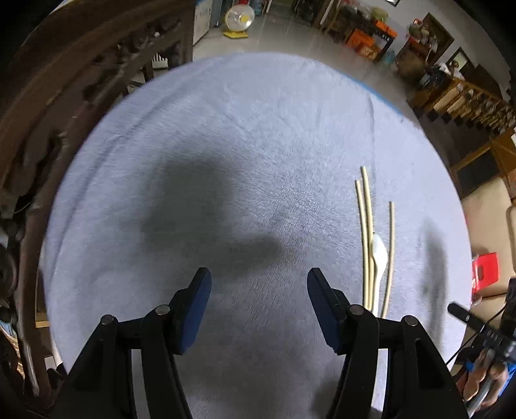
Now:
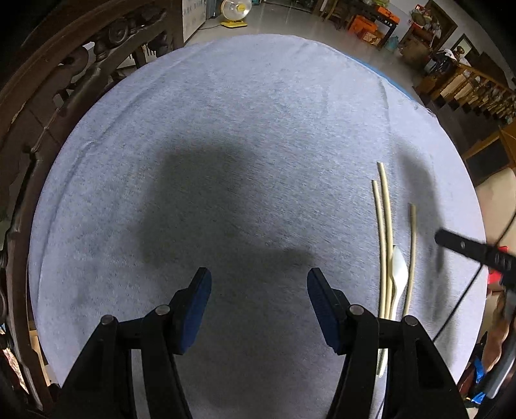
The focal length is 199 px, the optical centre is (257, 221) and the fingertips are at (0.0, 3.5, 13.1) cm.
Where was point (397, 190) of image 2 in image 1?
[377, 189]
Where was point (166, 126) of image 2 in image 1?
[190, 128]
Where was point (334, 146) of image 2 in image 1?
[325, 151]
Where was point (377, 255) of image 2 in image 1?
[359, 239]
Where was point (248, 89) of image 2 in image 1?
[256, 102]
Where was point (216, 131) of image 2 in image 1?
[231, 135]
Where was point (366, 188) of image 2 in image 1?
[350, 186]
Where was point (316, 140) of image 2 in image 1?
[310, 147]
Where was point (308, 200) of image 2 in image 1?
[302, 192]
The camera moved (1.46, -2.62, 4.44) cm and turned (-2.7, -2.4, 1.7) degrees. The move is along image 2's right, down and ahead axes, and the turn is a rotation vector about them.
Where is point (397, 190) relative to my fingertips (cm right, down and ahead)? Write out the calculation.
Match in image 1: (377, 189)
Lens distortion: significant, but it mostly cancels in the depth
Without the rotation = (377, 189) rotated by (2.7, 2.4, -1.7) degrees = (389, 174)
Parallax in y = 174 - 190 = -16 px
Pixels from centre = 174 - 221 = -47 px
Depth = (focal length * move down - pixels from centre * move ahead) / parallax = (199 * (-2.62) - (-47) * 4.44) / (-16) = (-521.38 - (-208.68)) / (-16) = -312.7 / (-16) = 19.5 cm
Right of the camera ≈ 17.0 cm
Down from the camera ≈ -3.8 cm
From the fingertips = (right, down, depth) - fingertips = (17.0, -3.8, 19.5) - (0.0, 3.5, 13.1) = (17.0, -7.3, 6.4) cm
Between the fingers? no
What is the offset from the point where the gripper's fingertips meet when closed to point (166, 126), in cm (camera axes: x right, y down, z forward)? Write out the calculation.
Match in image 1: (190, 128)
Lens distortion: too large to triangulate
Depth by eye ≈ 16.9 cm
Right of the camera ≈ -9.2 cm
Down from the camera ≈ -9.6 cm
From the fingertips = (right, down, depth) - fingertips = (-9.2, -9.6, 16.9) - (0.0, 3.5, 13.1) = (-9.2, -13.1, 3.8) cm
Between the fingers? no
